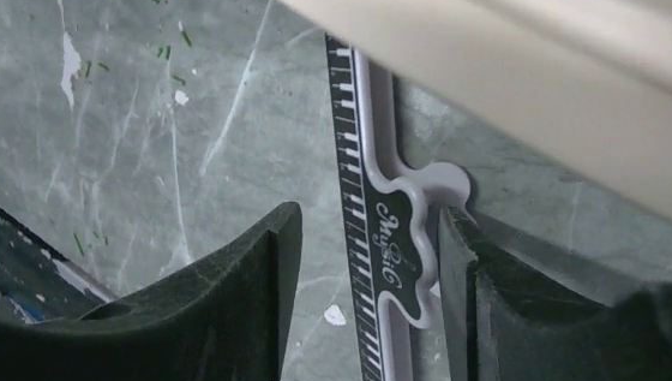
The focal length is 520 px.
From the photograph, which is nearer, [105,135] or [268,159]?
[268,159]

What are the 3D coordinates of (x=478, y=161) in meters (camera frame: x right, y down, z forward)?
(0.041, -0.008, 0.145)

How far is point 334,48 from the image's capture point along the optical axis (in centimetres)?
15.4

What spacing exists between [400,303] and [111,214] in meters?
0.184

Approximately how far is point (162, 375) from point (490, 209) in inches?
4.17

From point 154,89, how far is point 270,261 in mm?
136

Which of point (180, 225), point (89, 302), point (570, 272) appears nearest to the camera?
point (570, 272)

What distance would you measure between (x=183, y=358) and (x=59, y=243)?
0.982 ft

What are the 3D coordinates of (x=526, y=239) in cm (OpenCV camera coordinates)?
(5.4, 1.4, 14.4)

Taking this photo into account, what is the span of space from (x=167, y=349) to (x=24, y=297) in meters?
0.378

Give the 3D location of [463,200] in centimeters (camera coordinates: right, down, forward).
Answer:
(3.8, 0.3, 15.1)

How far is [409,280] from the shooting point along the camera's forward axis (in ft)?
0.506

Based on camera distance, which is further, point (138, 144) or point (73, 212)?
point (73, 212)

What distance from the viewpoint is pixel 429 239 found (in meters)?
0.146

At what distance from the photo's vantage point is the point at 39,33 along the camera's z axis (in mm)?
269

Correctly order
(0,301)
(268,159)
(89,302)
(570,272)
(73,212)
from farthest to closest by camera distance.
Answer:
(0,301)
(89,302)
(73,212)
(268,159)
(570,272)

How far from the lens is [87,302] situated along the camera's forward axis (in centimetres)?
33.4

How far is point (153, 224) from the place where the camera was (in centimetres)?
26.1

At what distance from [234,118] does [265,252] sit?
9.8 cm

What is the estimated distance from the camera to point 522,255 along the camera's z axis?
0.146 metres

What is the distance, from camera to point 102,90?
25.1 centimetres

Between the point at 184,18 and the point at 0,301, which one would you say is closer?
the point at 184,18

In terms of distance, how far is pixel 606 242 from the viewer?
0.427 ft
